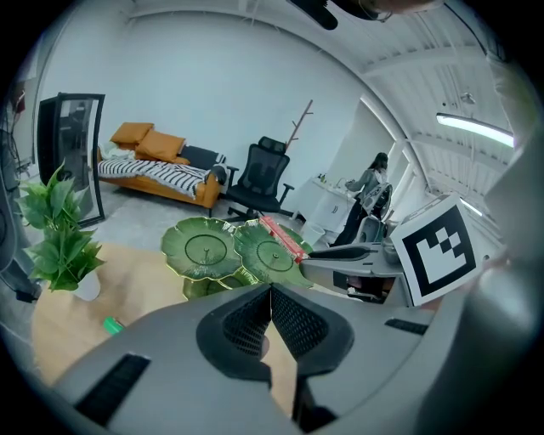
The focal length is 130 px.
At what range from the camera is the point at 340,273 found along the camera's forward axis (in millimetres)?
119

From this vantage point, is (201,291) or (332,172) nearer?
(201,291)

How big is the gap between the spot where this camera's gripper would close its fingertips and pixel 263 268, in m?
0.094

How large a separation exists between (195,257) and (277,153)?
61.50 inches

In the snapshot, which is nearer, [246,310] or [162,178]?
[246,310]

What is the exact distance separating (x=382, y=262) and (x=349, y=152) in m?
2.533

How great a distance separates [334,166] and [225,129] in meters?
1.795

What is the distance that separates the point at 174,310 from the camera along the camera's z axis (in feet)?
0.193

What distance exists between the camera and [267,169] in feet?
4.890

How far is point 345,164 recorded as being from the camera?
2.003 meters

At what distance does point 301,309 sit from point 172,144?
1968 millimetres

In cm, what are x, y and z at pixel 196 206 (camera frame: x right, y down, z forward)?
(-92.0, -17.6, 147.5)

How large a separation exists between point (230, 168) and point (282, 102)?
1.250 m

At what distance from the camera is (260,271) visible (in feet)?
0.625

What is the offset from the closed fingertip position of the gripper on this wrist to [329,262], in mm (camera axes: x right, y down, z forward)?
(61, -3, 30)

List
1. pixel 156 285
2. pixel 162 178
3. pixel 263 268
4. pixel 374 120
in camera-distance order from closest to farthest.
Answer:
1. pixel 263 268
2. pixel 156 285
3. pixel 162 178
4. pixel 374 120

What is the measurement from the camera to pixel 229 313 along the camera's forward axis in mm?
61

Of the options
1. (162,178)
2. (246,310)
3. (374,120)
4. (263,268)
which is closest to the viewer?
(246,310)

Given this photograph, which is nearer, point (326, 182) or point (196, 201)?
point (196, 201)

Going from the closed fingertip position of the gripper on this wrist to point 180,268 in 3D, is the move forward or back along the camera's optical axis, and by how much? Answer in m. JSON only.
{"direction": "forward", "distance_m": 0.096}

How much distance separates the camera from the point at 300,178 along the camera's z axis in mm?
1992

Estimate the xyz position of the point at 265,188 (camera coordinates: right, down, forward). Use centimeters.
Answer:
(-6.2, -38.8, 153.4)

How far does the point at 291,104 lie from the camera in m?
1.398

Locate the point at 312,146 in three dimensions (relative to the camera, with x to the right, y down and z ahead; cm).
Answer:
(63.3, -112.0, 175.4)

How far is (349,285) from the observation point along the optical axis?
11.5 centimetres

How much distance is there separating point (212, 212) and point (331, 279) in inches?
62.70

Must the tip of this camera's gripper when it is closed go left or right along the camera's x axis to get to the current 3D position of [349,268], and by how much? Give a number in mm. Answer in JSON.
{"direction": "right", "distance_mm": 73}
